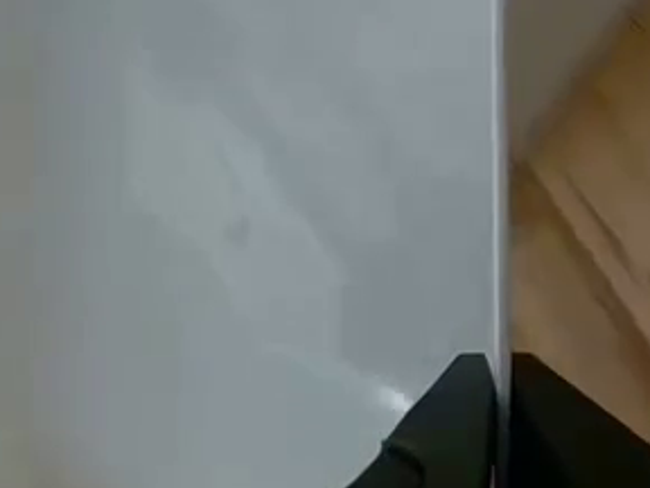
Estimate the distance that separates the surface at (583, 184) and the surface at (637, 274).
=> Roughly 0.044 meters.
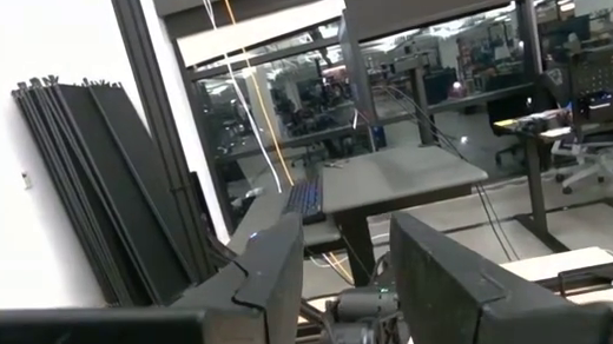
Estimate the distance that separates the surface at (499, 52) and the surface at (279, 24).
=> Roughly 1.994 meters.
